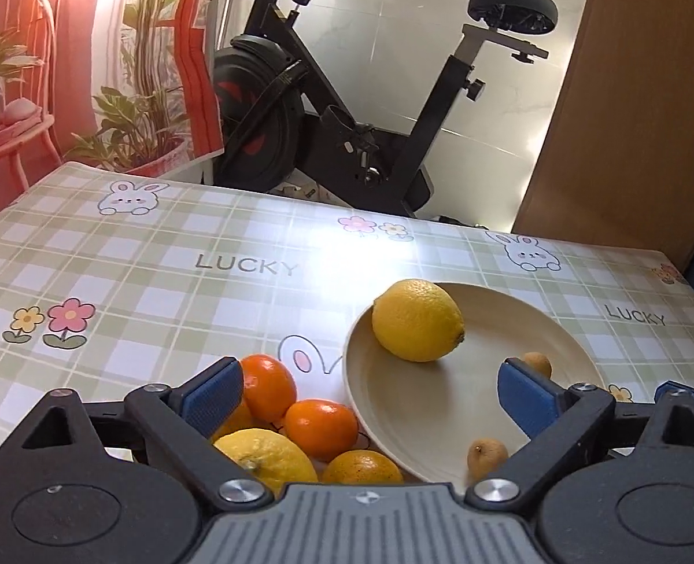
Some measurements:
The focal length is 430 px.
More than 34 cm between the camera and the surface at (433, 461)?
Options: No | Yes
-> No
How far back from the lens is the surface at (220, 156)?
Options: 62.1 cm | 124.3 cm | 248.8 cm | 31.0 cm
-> 124.3 cm
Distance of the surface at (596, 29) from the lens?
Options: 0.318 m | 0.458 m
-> 0.458 m
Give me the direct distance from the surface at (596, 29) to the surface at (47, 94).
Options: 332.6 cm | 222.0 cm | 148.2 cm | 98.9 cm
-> 98.9 cm
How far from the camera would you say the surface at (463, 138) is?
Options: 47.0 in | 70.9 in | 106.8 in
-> 47.0 in
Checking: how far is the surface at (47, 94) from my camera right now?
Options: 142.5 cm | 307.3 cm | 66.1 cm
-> 66.1 cm
